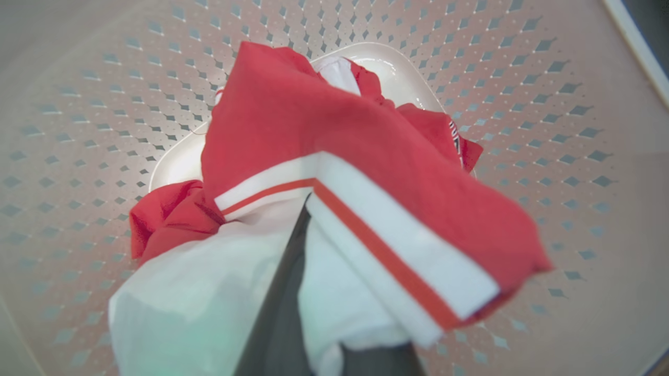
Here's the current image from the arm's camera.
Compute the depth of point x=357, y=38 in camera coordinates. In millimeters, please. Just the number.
186

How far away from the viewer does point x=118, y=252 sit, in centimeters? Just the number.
16.6

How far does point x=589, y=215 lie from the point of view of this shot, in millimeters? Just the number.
118

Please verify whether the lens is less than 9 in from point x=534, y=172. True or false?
True.

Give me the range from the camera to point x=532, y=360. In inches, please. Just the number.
4.2

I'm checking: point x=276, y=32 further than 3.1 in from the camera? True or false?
True.

